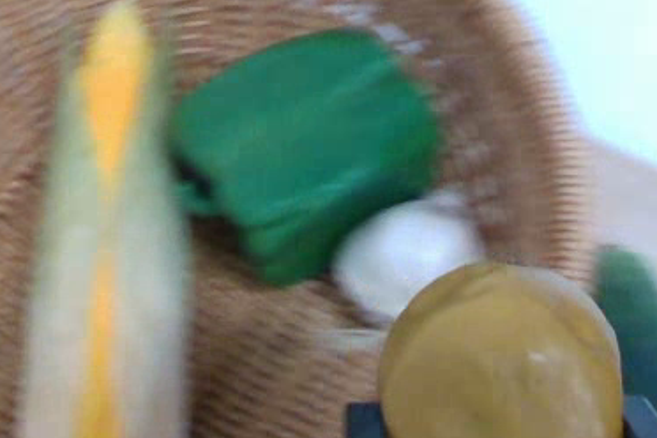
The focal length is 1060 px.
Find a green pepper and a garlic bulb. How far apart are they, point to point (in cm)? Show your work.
Green pepper: at (309, 138), depth ≈ 34.2 cm
Garlic bulb: at (415, 241), depth ≈ 34.3 cm
Offset in the image plane ≈ 4.7 cm
Depth offset = 34.3 - 34.2 = 0.1 cm
Total distance = sqrt(offset in the image plane^2 + depth offset^2) = sqrt(4.7^2 + 0.1^2) = 4.7 cm
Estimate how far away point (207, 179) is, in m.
0.345
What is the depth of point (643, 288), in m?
0.362
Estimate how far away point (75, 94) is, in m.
0.370
